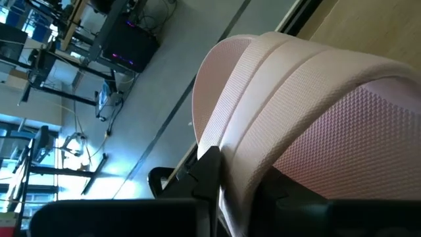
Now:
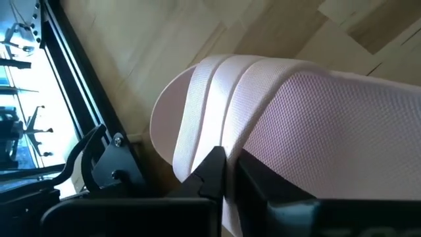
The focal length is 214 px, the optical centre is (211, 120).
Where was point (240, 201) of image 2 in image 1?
on the gripper
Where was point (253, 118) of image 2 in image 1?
moved
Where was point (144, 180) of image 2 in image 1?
out of view
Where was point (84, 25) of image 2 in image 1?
out of view
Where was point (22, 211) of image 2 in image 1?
moved
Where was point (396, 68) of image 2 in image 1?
out of view
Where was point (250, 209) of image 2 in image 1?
on the gripper
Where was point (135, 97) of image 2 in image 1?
out of view
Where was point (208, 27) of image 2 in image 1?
out of view
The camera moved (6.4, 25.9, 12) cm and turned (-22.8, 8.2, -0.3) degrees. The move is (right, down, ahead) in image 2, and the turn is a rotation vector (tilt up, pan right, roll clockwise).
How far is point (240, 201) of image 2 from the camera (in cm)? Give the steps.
Match in image 1: it moves with the camera, so can't triangulate
Depth ≈ 8.4 cm
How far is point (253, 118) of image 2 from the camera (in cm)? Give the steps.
Match in image 1: it moved, so can't triangulate
Depth ≈ 9.1 cm
